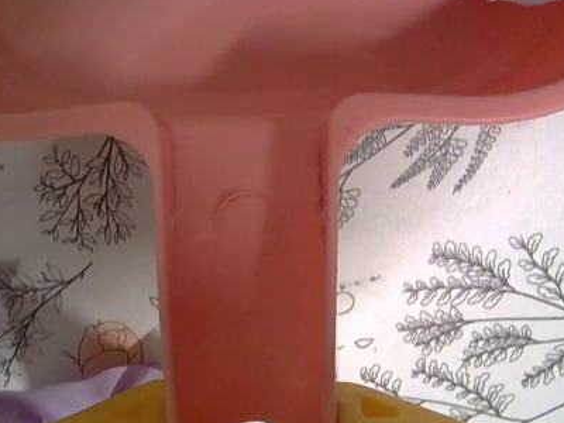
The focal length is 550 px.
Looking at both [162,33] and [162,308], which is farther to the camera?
[162,33]

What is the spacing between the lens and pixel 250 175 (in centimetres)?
7.5

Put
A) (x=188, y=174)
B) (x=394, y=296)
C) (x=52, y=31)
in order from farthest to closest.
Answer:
(x=394, y=296)
(x=52, y=31)
(x=188, y=174)

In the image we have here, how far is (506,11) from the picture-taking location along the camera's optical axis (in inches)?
4.42

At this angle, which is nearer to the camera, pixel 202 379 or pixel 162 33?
pixel 202 379

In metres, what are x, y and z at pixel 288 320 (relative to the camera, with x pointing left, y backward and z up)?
(-0.001, -0.077, -0.015)

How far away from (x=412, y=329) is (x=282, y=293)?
0.07 meters

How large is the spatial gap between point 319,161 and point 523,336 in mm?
87

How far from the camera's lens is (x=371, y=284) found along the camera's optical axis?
0.425 ft

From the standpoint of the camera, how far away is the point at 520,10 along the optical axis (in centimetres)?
11.1

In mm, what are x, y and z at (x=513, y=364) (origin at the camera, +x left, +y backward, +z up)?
(-56, -136, -37)

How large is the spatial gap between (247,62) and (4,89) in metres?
0.05

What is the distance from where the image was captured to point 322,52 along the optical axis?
114 millimetres

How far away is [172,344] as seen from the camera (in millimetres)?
76

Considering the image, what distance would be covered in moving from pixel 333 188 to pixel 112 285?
0.240 ft

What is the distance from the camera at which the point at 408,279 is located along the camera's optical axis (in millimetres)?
129

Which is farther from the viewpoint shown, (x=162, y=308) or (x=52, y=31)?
(x=52, y=31)

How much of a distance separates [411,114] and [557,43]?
0.04 meters

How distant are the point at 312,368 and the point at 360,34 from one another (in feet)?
0.23

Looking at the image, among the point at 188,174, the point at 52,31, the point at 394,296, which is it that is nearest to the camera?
the point at 188,174

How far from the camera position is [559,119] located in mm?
121

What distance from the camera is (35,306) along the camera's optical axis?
0.418ft

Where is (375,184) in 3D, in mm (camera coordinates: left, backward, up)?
(-21, -123, 6)
